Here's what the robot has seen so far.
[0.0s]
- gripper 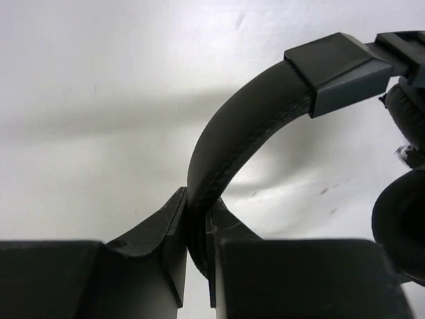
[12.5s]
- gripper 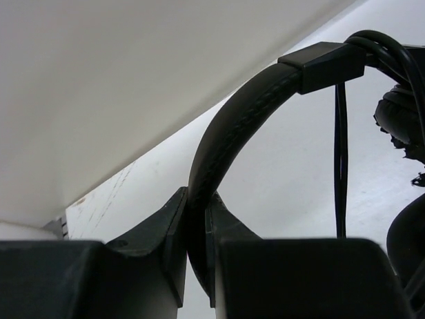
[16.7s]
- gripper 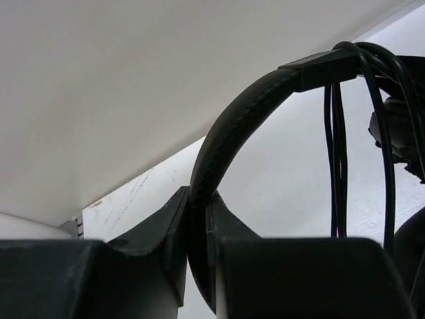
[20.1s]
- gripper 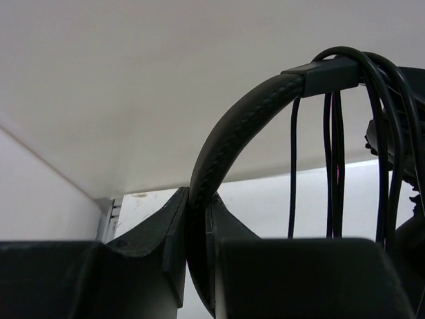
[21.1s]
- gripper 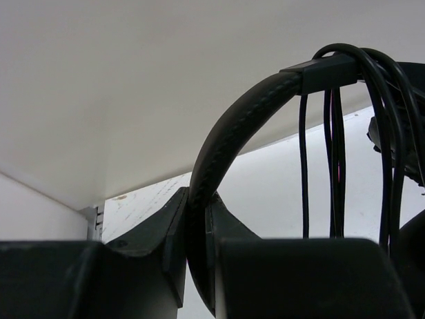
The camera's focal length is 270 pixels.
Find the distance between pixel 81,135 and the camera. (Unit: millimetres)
544 millimetres
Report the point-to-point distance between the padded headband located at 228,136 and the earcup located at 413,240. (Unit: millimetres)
136 millimetres
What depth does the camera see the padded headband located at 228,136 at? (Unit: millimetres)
110 millimetres
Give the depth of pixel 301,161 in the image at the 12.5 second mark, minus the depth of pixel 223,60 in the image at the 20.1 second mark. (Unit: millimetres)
86 millimetres
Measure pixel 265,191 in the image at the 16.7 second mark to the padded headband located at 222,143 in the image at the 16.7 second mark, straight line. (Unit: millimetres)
446 millimetres
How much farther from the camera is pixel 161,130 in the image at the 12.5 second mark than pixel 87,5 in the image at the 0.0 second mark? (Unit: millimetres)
442 millimetres
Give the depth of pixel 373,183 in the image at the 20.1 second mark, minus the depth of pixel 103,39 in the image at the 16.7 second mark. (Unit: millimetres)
143 millimetres
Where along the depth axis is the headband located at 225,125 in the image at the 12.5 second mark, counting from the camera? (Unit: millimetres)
101 millimetres
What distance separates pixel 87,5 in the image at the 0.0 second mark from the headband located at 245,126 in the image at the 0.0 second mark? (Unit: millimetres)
188 millimetres
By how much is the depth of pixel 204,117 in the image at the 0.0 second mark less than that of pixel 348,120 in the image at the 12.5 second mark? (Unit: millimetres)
245 millimetres
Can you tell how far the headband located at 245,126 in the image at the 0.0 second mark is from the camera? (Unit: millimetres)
90 millimetres
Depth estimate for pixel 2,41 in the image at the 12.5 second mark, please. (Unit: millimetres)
379 millimetres
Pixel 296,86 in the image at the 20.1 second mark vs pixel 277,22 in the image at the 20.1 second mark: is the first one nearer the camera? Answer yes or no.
Yes
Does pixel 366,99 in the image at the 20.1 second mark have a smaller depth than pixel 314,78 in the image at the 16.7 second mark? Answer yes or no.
No
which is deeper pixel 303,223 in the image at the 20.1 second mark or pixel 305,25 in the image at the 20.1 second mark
Pixel 303,223 in the image at the 20.1 second mark
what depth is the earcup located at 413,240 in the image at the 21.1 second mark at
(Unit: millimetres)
159 millimetres
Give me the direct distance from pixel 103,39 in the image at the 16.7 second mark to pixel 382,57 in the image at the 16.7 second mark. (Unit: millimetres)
422 millimetres
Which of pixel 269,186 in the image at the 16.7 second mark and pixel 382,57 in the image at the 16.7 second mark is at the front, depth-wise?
Pixel 382,57 in the image at the 16.7 second mark
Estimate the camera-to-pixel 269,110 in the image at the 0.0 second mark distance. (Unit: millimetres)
87 millimetres
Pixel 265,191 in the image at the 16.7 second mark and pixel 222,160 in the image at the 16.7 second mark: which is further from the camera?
Pixel 265,191 in the image at the 16.7 second mark
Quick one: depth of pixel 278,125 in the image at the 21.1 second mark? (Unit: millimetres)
623 millimetres
